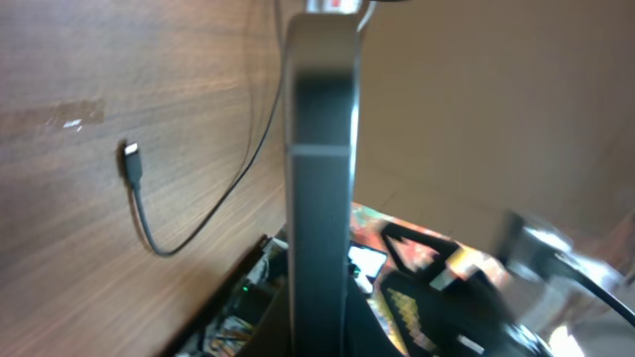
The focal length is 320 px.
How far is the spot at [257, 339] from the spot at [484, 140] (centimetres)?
89.2 cm
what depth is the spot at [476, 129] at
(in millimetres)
821 mm
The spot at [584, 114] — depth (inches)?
29.1 in
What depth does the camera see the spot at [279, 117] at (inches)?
19.5 in
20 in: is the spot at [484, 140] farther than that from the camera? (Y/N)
Y
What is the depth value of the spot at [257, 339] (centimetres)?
5.9 cm
